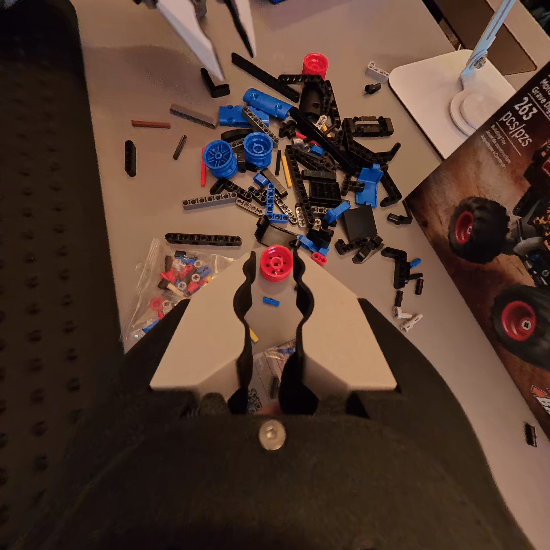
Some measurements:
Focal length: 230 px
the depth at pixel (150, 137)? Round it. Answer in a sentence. The range from the camera to pixel (150, 137) is 0.25 metres.
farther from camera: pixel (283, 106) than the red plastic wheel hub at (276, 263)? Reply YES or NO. YES
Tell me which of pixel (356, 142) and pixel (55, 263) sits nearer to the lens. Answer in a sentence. Looking at pixel (356, 142) and pixel (55, 263), what sits nearer the lens is pixel (55, 263).
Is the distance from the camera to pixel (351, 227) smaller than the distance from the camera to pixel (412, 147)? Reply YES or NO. YES
